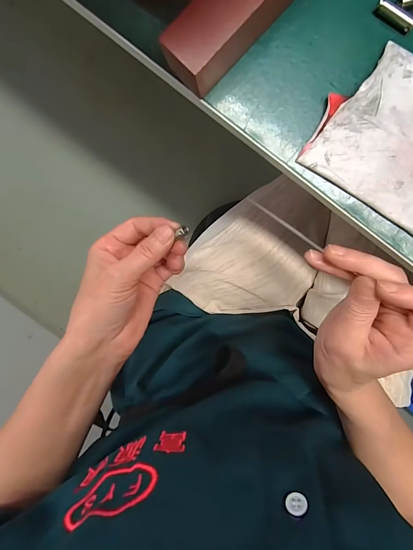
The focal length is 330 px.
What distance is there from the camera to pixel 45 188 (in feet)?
3.309

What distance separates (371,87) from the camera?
0.167 m

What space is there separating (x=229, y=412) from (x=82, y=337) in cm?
11.3

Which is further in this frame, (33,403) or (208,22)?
(33,403)

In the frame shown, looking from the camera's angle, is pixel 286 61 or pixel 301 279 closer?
pixel 286 61

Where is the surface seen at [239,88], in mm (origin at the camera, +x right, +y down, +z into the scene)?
(20, -114, 186)

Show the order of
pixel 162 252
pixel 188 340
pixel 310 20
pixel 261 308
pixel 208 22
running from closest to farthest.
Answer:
pixel 208 22 < pixel 310 20 < pixel 162 252 < pixel 188 340 < pixel 261 308

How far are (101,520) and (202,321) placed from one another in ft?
0.667

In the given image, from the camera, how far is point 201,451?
197 millimetres

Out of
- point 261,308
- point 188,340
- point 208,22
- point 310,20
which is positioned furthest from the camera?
point 261,308

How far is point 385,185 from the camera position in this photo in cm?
18.6

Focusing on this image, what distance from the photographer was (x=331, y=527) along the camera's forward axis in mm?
164

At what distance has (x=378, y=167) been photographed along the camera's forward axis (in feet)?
0.608

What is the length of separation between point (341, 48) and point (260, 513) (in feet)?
0.830

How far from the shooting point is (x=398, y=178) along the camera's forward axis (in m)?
0.185

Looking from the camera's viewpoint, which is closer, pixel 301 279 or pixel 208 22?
pixel 208 22

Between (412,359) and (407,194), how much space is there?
0.320ft

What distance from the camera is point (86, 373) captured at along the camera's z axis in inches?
9.90

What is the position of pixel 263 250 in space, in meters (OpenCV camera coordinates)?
(0.067, -0.030, 0.378)

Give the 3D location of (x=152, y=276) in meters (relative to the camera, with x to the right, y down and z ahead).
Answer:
(-0.044, -0.001, 0.279)

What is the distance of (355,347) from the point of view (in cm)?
20.8

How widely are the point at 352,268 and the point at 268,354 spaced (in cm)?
15.5

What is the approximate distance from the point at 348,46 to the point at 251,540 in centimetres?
26.1
